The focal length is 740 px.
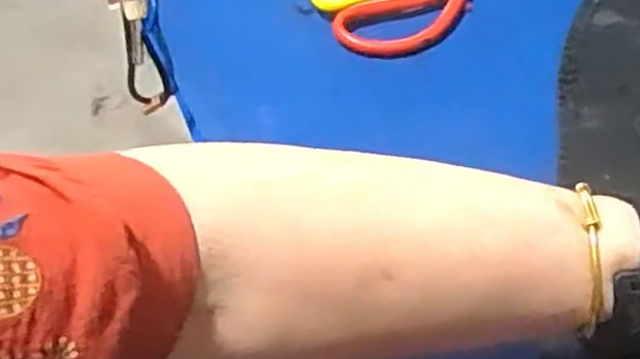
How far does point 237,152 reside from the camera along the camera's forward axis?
0.311 meters

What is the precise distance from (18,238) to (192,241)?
54 millimetres

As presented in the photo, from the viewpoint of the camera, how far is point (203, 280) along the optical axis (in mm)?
295

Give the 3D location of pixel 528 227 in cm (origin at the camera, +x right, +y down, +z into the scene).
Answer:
(8.3, 2.0, 29.0)

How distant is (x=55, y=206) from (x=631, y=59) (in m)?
0.401

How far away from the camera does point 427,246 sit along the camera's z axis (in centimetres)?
28.7

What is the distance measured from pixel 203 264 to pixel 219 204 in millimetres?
22

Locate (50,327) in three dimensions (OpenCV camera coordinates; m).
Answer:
(-0.078, 0.043, 0.257)

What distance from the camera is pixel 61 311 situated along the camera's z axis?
0.848 ft

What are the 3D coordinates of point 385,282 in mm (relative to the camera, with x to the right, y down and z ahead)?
(26, 39, 291)

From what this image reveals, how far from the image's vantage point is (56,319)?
258 mm

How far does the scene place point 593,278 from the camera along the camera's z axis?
29.1 cm

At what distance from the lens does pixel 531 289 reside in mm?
291

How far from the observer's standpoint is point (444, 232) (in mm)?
287

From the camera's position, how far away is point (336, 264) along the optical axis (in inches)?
11.41
